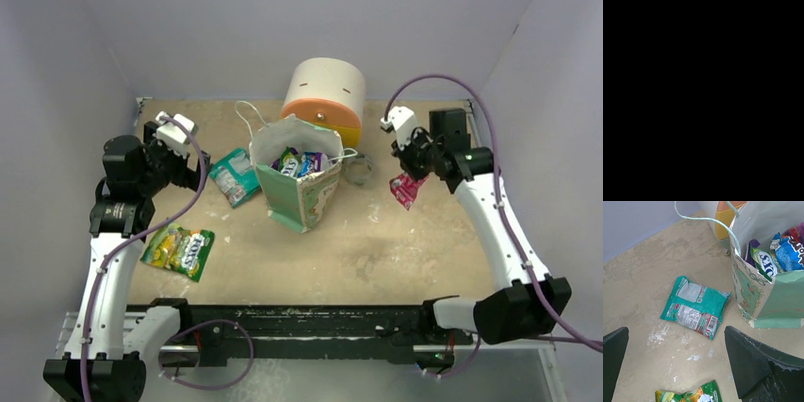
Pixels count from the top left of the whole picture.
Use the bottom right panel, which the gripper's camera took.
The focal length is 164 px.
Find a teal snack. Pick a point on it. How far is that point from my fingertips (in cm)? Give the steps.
Where the fingertips would meet: pixel (676, 330), depth ~ 14.8 cm
Teal snack: pixel (695, 308), depth ~ 41.5 cm
Forward = object depth - fingertip depth = 41.5 - 14.8 = 26.7 cm
Right of the fingertips ~ 3.5 cm
Down from the fingertips ~ -1.2 cm
Total distance = sqrt(forward**2 + right**2 + down**2) = sqrt(26.7**2 + 3.5**2 + (-1.2)**2) = 27.0 cm
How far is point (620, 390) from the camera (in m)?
0.412
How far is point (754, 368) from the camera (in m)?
0.087
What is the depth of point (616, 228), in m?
0.527
